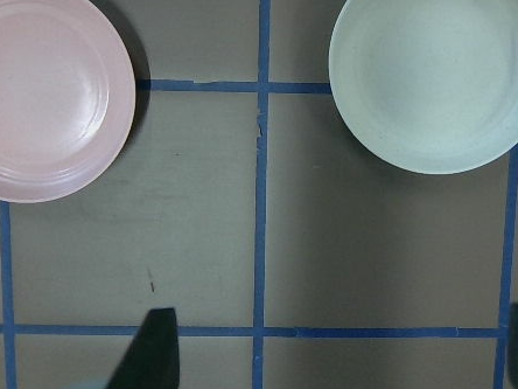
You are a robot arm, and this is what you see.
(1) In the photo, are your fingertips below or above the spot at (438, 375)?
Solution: above
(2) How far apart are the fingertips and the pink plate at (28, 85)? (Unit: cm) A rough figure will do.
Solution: roughly 43 centimeters
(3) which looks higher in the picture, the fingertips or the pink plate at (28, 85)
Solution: the pink plate at (28, 85)
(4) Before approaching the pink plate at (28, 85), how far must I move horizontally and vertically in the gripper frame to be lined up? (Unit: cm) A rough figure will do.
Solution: left 26 centimeters and up 5 centimeters
